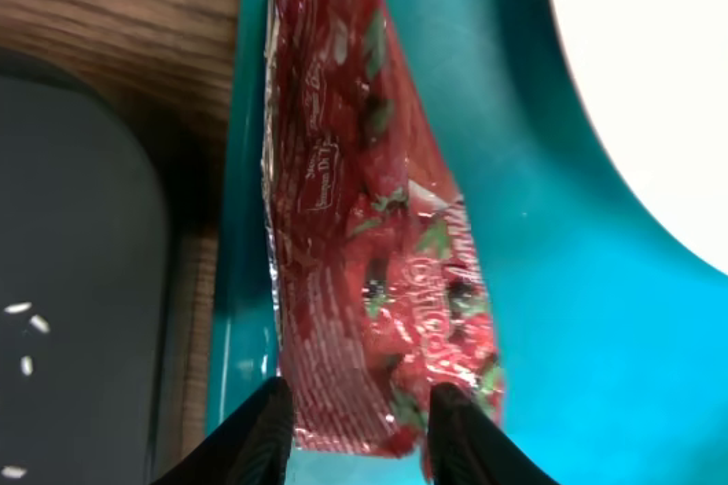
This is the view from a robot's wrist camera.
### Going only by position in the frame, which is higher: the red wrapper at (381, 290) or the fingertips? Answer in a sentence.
In the frame, the red wrapper at (381, 290) appears higher than the fingertips.

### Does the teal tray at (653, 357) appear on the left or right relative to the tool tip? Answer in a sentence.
The teal tray is positioned to the gripper's right.

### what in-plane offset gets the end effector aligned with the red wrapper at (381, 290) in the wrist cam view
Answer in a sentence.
Lining the jaws up with the red wrapper requires a translation of 0.005 m right and 0.018 m up.

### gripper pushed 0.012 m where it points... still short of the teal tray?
Yes

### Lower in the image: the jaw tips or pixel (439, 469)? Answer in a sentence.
In the image, pixel (439, 469) appears lower than the jaw tips.

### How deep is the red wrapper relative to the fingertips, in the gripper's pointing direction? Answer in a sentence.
Depth-wise, along the approach, the red wrapper lies in front of the fingers by 0.015 m.

